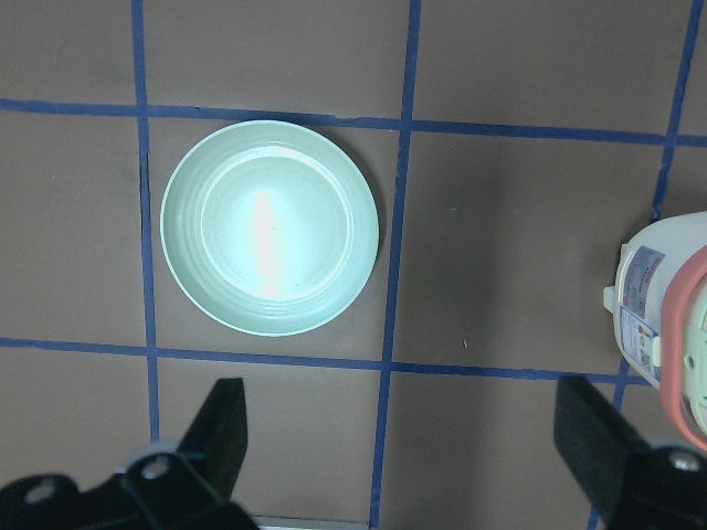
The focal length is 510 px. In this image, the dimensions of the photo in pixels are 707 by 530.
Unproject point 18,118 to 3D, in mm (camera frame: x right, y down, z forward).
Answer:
(-319, -137, 477)

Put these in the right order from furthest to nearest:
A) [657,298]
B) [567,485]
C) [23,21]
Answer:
[567,485] > [23,21] > [657,298]

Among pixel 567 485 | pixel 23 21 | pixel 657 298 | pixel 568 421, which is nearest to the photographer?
pixel 568 421

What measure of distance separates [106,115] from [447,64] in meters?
0.318

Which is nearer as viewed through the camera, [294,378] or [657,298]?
[657,298]

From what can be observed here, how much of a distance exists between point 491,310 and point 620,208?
15.4 cm

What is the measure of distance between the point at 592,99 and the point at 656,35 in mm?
77

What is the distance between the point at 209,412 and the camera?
124 millimetres

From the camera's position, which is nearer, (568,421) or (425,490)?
(568,421)

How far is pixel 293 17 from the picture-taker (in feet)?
1.496

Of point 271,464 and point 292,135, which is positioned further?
point 271,464

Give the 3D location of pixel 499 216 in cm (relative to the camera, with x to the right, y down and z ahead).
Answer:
(13.4, -4.5, 48.4)

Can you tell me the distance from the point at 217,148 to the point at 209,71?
0.070 metres

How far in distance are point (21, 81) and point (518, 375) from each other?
1.812 feet

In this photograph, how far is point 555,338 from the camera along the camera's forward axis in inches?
19.86

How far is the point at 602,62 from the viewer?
18.01 inches

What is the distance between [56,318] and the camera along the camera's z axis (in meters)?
0.513

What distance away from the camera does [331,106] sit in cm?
46.9

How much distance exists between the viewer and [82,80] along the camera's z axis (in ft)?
1.541

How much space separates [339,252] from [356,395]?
0.491 ft

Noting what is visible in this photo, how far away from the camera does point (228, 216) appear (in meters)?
0.486

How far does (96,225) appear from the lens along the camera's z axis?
494 millimetres

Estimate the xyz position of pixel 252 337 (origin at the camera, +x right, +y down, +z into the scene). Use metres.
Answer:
(-0.106, 0.074, 0.512)
